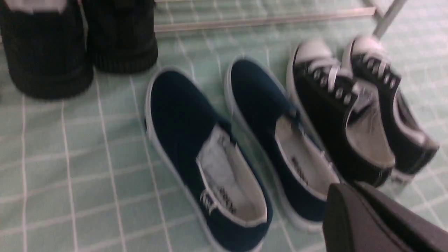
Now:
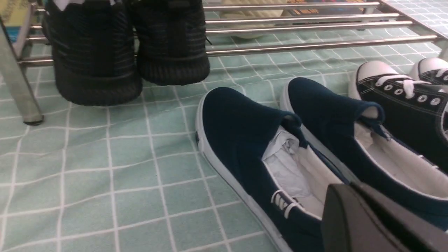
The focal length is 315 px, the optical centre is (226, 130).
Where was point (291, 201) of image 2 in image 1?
[214, 201]
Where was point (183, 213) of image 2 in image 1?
[131, 198]
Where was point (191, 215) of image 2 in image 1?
[137, 200]
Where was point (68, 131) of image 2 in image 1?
[24, 113]
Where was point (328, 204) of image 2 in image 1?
on the gripper
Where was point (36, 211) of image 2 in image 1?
[2, 198]
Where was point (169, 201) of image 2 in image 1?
[119, 187]
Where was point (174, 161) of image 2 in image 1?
[124, 147]
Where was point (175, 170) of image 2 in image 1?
[125, 157]
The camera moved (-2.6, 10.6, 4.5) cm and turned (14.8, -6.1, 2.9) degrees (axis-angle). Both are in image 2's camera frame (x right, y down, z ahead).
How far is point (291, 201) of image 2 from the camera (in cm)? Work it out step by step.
In image 1: (214, 201)
Lens distortion: small
Without the rotation = (214, 201) rotated by (-14.8, 6.1, -2.9) degrees = (254, 294)
Shift in y = 294 - 201 = 93 px
Pixels from centre = 294 - 130 = 164 px
Depth = (focal length · move down - pixels from centre · move ahead) / shift = (315 · 10.6 - 164 · 4.5) / 93 = (3339 - 738) / 93 = 2601 / 93 = 28.0 cm
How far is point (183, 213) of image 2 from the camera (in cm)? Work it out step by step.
In image 1: (131, 198)
Lens distortion: small
Without the rotation = (131, 198) rotated by (-14.8, 6.1, -2.9) degrees = (165, 292)
Shift in y = 292 - 213 = 79 px
Pixels from centre = 292 - 130 = 162 px
Depth = (focal length · move down - pixels from centre · move ahead) / shift = (315 · 10.6 - 162 · 4.5) / 79 = (3339 - 729) / 79 = 2610 / 79 = 33.0 cm
